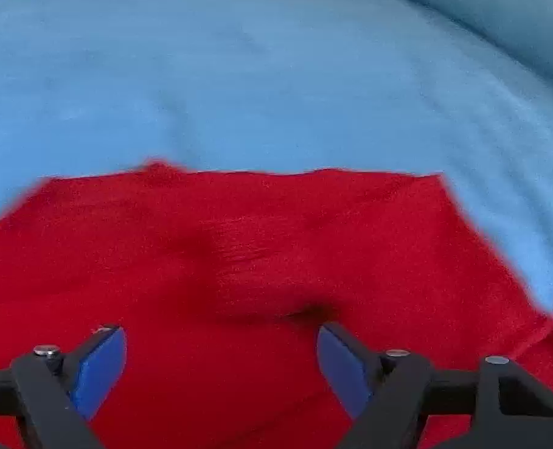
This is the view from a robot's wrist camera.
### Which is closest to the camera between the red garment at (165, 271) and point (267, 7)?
red garment at (165, 271)

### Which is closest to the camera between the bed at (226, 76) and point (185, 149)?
point (185, 149)

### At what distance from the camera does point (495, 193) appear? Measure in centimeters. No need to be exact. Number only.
35

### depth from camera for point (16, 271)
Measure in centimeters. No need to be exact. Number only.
24

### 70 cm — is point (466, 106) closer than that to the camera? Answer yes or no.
yes

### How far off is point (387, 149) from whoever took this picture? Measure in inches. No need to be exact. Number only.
15

